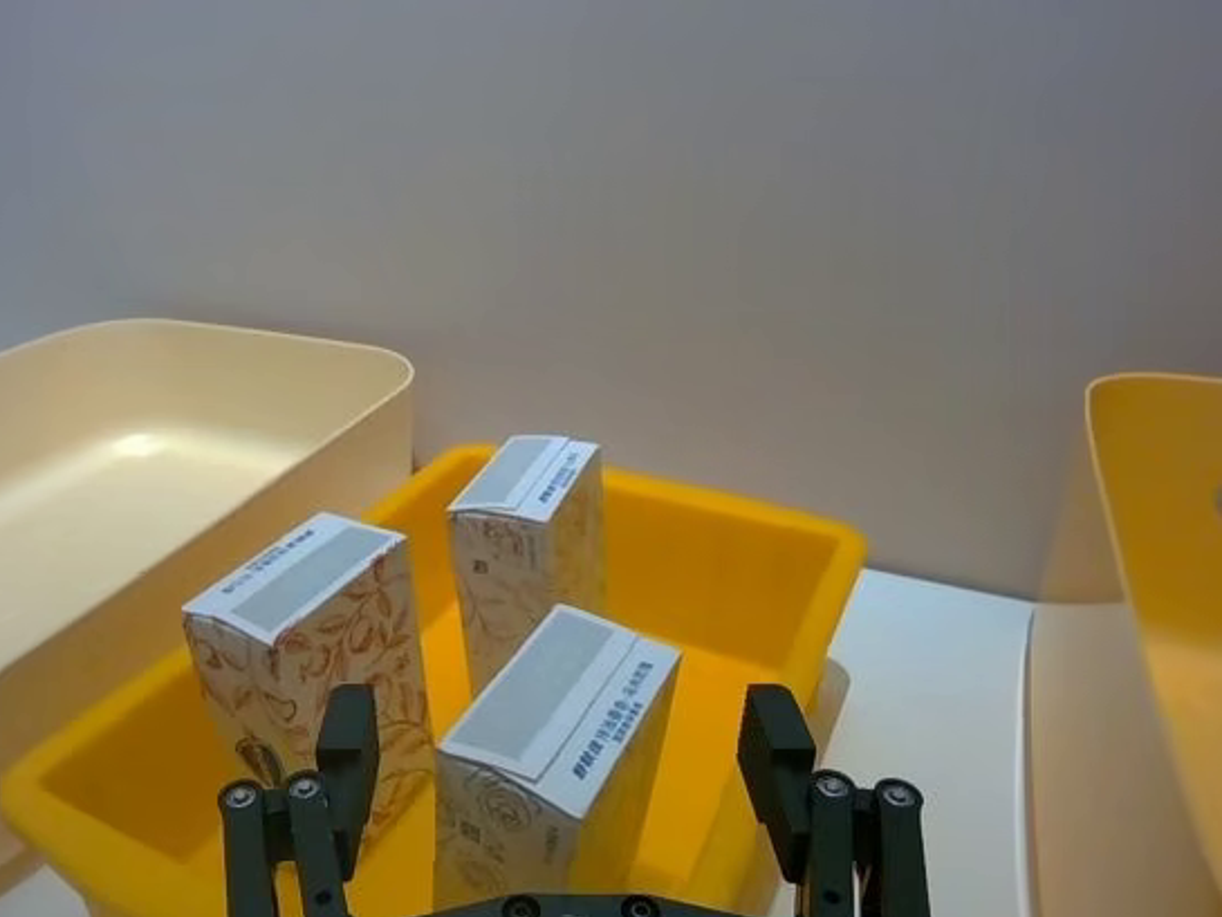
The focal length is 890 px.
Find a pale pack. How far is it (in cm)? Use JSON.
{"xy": [312, 617], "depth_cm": 23.7}
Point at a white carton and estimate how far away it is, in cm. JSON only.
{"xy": [545, 763], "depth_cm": 18.4}
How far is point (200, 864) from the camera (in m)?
0.284
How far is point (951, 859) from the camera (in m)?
0.289
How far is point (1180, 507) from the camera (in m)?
0.346
